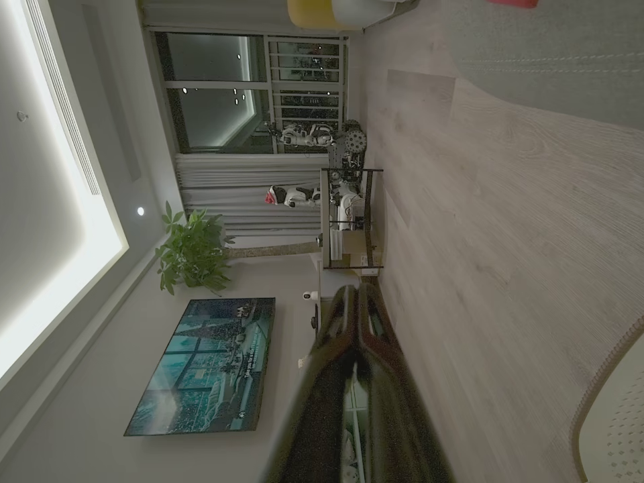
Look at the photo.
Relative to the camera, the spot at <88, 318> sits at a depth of 3.1 metres.
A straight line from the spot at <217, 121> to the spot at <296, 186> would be 1.2 metres long.
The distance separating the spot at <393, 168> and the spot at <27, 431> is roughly 2.9 metres.
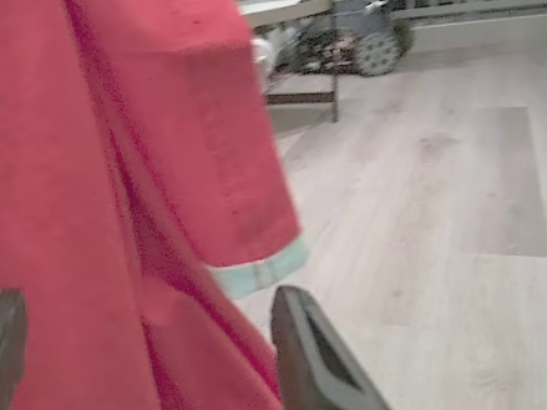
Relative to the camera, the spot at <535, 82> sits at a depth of 2.7 metres.
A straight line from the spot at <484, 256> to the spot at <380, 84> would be 1.8 metres long.
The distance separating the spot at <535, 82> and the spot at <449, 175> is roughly 1.1 metres.
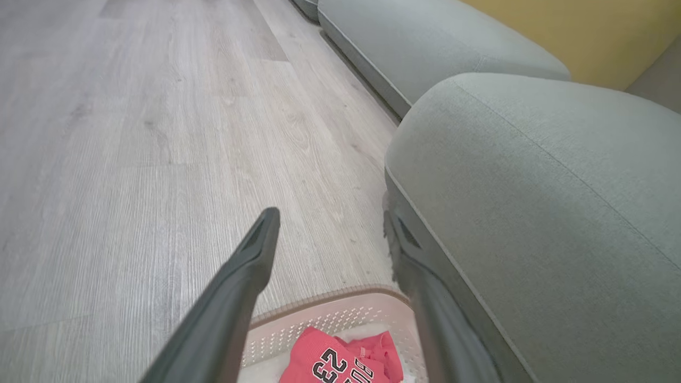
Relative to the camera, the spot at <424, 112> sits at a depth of 0.5 metres.
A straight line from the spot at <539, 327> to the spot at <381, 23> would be 1.0 metres long.
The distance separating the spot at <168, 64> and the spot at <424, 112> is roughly 0.9 metres.
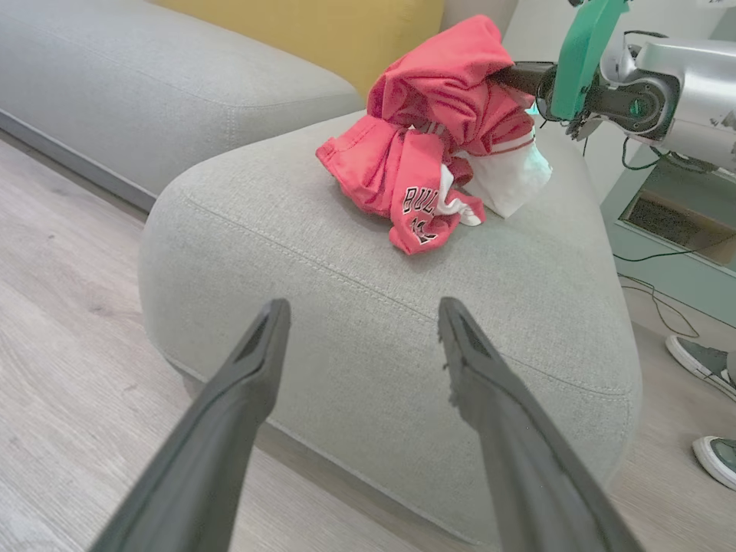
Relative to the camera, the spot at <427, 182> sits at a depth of 0.3 metres.
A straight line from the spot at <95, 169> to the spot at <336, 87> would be 0.6 metres long.
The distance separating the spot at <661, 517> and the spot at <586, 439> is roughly 0.5 metres.
